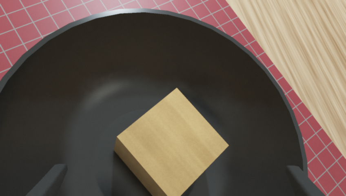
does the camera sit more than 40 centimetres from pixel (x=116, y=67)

no

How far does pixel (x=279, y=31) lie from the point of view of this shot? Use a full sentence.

The distance between the lens and pixel (x=279, y=31) is 26.0 centimetres.

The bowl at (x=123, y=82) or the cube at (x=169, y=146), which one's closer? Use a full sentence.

Comparing how far the cube at (x=169, y=146) and the bowl at (x=123, y=82) are from the camera, the nearer is the cube.

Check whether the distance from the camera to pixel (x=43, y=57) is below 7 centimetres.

no

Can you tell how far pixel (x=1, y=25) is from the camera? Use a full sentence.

In this image, the depth of pixel (x=1, y=25) is roughly 19.6 centimetres.

